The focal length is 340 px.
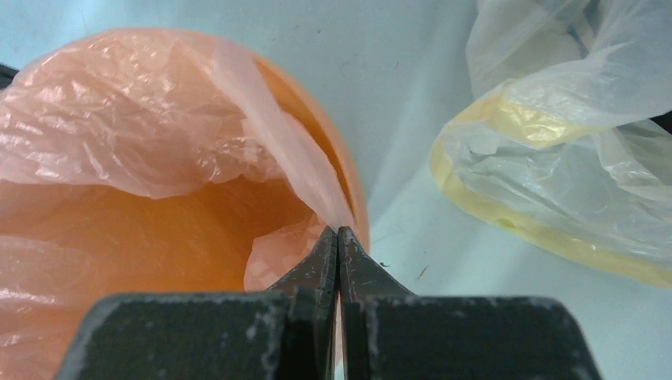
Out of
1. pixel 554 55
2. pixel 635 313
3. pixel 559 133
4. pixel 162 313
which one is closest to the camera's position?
pixel 162 313

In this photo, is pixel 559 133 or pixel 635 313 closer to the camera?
pixel 559 133

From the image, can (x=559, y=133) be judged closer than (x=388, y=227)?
Yes

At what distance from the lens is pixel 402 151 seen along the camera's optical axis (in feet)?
1.341

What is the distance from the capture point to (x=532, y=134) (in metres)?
0.250

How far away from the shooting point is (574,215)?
0.364m

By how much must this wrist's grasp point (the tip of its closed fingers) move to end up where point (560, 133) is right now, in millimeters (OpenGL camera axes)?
(161, 58, -94)

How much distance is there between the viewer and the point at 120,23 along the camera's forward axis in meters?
0.443

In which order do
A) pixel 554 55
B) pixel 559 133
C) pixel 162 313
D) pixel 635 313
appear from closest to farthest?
pixel 162 313
pixel 559 133
pixel 554 55
pixel 635 313

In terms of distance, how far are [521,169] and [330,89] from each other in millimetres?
239

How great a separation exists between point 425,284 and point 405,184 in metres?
0.122

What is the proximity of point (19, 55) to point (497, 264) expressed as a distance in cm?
67.7

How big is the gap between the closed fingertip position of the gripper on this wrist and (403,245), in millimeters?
277

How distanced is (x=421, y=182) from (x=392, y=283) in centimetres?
33.7

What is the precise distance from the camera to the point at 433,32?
0.402 m

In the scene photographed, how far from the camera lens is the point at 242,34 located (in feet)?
1.397

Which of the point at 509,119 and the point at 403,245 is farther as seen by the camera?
the point at 403,245

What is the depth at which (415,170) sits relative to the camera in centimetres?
40.7

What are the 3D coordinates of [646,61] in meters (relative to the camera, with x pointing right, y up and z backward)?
(0.192, 0.081, -0.211)

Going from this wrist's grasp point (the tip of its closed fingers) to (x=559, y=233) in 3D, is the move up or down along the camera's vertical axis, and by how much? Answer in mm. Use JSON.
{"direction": "down", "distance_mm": 33}

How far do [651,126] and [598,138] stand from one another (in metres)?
0.052

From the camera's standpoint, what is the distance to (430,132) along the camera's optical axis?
405mm

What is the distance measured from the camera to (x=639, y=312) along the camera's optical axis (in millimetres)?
384

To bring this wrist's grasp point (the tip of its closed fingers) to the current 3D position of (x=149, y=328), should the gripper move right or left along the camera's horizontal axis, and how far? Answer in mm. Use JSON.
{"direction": "left", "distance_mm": 17}

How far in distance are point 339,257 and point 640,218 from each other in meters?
0.327

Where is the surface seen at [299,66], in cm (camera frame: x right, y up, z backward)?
(-4.8, 15.2, -41.9)

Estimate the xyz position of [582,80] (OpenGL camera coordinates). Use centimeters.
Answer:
(16.2, 7.3, -22.5)
